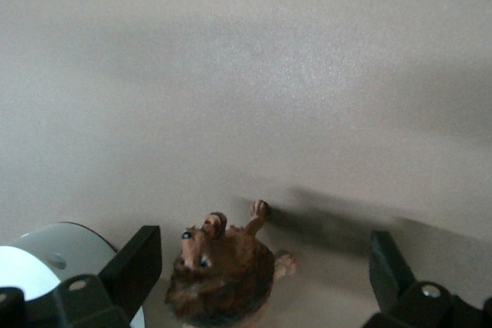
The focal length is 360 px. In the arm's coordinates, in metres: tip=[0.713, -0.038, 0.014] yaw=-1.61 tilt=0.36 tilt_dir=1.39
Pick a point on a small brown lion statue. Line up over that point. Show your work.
Small brown lion statue: at (226, 282)
Going straight down, the gripper lands at: (266, 250)
Gap right in the image ≈ 0.007 m, ignoring height (the point only appears left of the landing spot because of the viewpoint)
Gap up in the image ≈ 0.009 m, ignoring height (the point only appears below the landing spot because of the viewpoint)
Image right, in the arm's axes = (cos(yaw), sin(yaw)) = (cos(-1.61), sin(-1.61)) = (-0.039, -0.999)
Image up, in the arm's axes = (-sin(yaw), cos(yaw)) = (0.999, -0.039)
Move = gap right * image right + gap up * image up = 0.007 * (-0.039, -0.999) + 0.009 * (0.999, -0.039) = (0.009, -0.007) m
Target = tip + move = (0.713, -0.038) + (0.009, -0.007) = (0.722, -0.045) m
Distance to move = sqrt(0.009^2 + (-0.007)^2) = 0.011 m
Lined up to begin with (within 0.02 m)? 0.011 < 0.02, so yes
